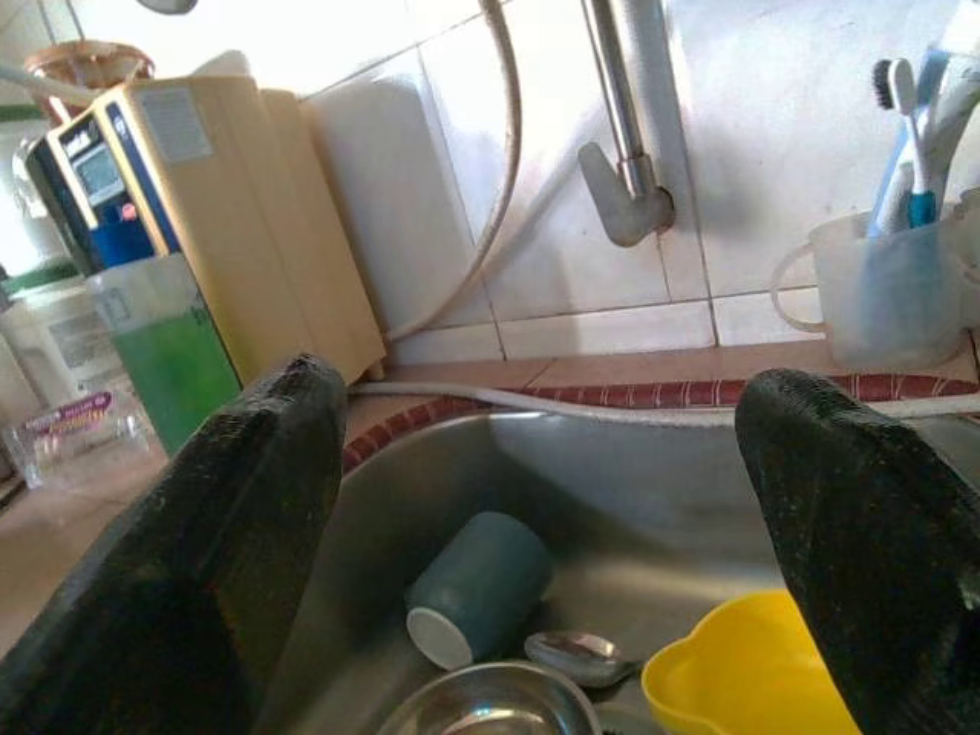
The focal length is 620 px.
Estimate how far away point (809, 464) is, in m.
0.080
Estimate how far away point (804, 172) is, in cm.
37.9
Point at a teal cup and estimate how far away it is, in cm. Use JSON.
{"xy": [475, 596], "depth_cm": 41.6}
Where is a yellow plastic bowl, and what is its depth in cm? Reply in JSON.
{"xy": [737, 695], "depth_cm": 31.6}
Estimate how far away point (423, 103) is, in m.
0.504
